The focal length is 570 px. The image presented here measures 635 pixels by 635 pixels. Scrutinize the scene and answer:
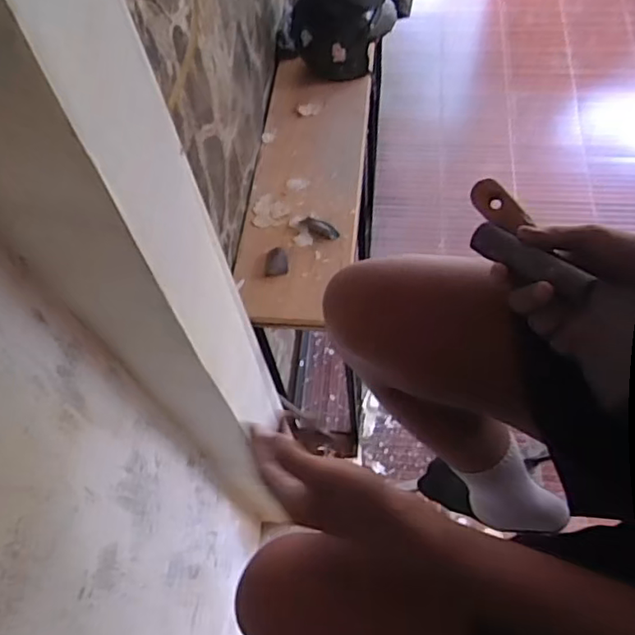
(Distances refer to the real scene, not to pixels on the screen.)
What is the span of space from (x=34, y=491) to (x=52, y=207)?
0.36 metres

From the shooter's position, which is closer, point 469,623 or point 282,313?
point 469,623

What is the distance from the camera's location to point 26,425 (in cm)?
68.3

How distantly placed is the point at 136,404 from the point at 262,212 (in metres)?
0.73

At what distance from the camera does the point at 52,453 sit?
73.7 cm

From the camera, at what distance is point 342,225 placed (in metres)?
1.50

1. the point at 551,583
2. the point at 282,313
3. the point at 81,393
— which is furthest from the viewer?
the point at 282,313

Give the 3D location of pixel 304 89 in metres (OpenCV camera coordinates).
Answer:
(-0.041, -0.713, 1.792)

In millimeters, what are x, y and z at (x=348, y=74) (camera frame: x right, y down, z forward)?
(98, -767, 1810)

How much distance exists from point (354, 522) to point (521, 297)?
21.2cm

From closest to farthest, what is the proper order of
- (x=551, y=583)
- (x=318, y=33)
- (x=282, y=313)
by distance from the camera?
(x=551, y=583) → (x=282, y=313) → (x=318, y=33)

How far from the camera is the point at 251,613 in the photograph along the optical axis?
1.511 feet

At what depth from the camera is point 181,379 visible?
0.98m

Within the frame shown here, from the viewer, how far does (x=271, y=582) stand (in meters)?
0.45

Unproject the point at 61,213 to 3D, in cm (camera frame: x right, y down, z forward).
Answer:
(-24.8, -10.1, 55.5)

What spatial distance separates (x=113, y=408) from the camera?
0.89 metres

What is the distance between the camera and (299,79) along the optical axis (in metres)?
1.80

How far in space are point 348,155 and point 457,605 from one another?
4.819 ft

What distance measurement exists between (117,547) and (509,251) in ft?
2.73

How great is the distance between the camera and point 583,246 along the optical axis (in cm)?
43.7

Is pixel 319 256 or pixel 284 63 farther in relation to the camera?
pixel 284 63

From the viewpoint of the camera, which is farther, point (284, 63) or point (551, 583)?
point (284, 63)

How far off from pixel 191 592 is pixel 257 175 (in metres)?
1.12
